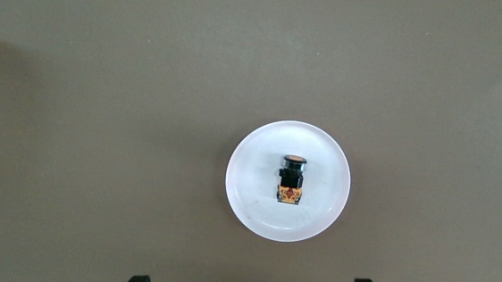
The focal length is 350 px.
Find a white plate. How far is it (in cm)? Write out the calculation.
Location: (256, 160)
Edge pixels: (225, 181), (349, 181)
Span in the image = 349 − 225 = 124 px
Real span ≈ 18.5 cm
Depth = focal length × real span / span in the image = 350 × 18.5 / 124 = 52.2 cm
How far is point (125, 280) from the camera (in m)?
0.555
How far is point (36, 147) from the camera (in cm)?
50.9
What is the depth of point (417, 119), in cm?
51.9
